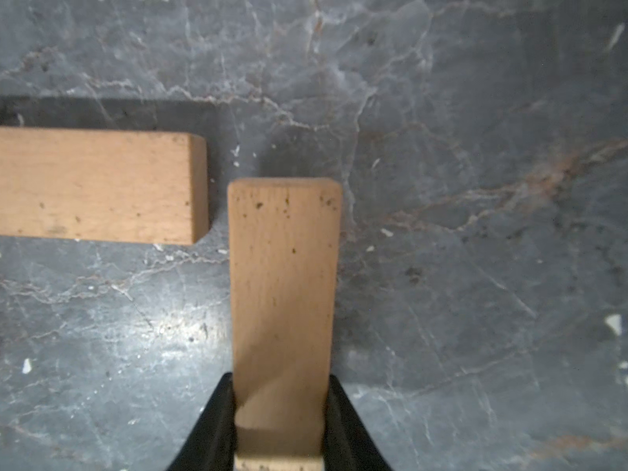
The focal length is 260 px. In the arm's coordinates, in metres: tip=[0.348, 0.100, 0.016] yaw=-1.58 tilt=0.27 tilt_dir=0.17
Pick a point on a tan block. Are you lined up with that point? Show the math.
Tan block: at (57, 183)
Going straight down, the gripper lands at: (283, 386)
Error right in the picture: about -0.067 m
Error up in the picture: about 0.066 m
Picture right, in the arm's axes = (cos(yaw), sin(yaw)) = (cos(-1.58), sin(-1.58)) = (-0.009, -1.000)
Picture up, in the arm's axes = (-sin(yaw), cos(yaw)) = (1.000, -0.009)
Move = error right * picture right + error up * picture up = -0.067 * (-0.009, -1.000) + 0.066 * (1.000, -0.009) = (0.067, 0.066) m
Target = tip + move = (0.348, 0.100) + (0.067, 0.066) = (0.415, 0.166) m
Length of the move = sqrt(0.067^2 + 0.066^2) = 0.094 m
Lined up (within 0.02 m)? 0.094 >= 0.02, so no
